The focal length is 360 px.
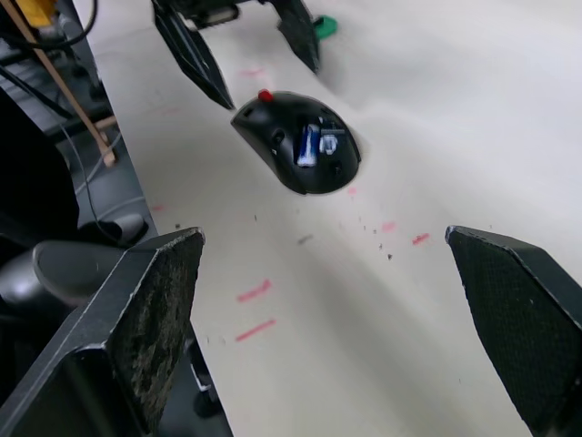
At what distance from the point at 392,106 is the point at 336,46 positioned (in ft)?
0.344

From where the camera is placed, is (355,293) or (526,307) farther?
(355,293)

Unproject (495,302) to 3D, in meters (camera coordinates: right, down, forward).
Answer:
(0.046, 0.019, 0.080)

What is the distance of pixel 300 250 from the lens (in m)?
0.207

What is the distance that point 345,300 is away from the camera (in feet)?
0.606

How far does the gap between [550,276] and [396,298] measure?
11.9 cm

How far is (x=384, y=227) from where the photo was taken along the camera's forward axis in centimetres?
21.1

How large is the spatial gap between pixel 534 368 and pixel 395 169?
0.183 m

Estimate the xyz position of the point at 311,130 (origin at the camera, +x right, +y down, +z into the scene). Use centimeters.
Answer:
(1.4, -5.6, 23.3)

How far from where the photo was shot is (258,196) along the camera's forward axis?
0.238 meters

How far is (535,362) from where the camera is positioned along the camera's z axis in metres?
0.067

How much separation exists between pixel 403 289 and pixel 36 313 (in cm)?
32.8

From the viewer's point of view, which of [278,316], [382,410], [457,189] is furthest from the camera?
[457,189]

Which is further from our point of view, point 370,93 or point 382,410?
point 370,93

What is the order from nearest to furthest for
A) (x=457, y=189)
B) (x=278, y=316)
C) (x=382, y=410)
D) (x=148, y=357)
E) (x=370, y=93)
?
(x=148, y=357), (x=382, y=410), (x=278, y=316), (x=457, y=189), (x=370, y=93)

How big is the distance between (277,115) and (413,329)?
15.8 cm

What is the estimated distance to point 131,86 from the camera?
0.345 meters

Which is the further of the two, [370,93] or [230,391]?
[370,93]

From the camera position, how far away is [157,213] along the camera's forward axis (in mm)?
239

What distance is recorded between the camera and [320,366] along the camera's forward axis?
166 millimetres

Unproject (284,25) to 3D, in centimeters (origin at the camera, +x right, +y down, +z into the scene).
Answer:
(-0.4, -13.7, 25.4)

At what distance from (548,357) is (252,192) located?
7.69 inches

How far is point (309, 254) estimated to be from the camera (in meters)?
0.205
